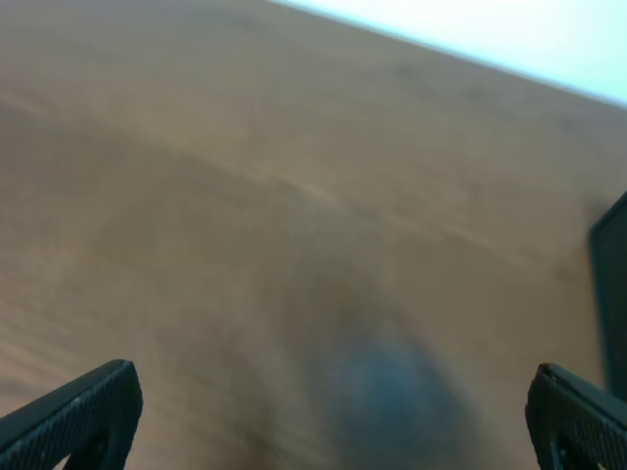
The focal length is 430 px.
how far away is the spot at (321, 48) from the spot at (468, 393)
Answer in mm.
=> 401 mm
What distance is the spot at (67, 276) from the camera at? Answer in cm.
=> 24.7 cm
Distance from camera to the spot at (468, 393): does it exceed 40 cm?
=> no
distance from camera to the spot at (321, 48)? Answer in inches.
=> 19.2 in
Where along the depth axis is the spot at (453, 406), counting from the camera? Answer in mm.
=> 230 mm
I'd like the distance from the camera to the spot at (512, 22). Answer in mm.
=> 515 mm
